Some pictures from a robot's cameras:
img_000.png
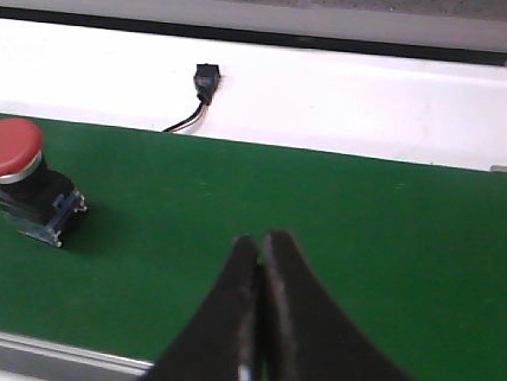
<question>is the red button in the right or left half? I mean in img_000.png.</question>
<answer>Left</answer>
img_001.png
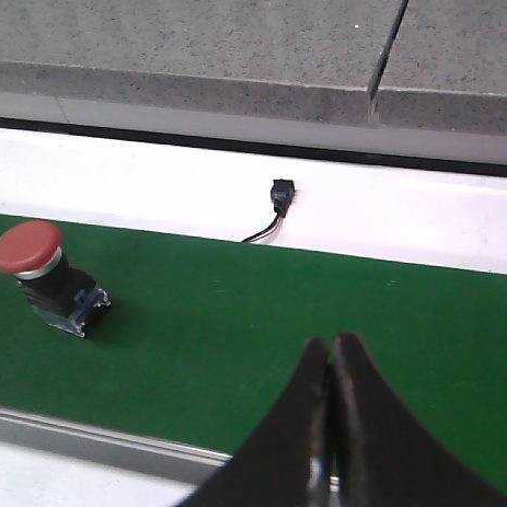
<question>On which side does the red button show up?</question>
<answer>Left</answer>
